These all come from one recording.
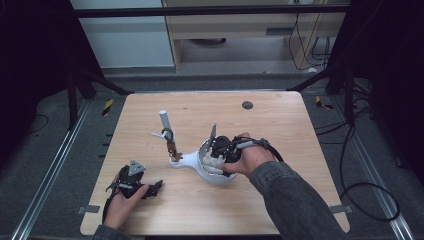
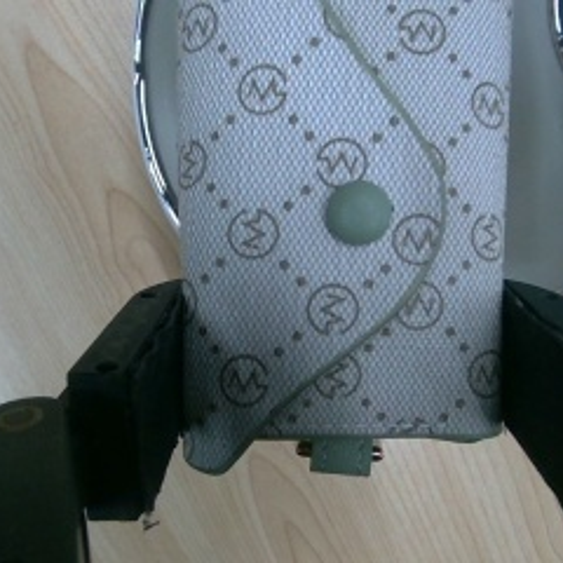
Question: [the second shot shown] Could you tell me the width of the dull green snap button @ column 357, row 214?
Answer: approximately 11 millimeters

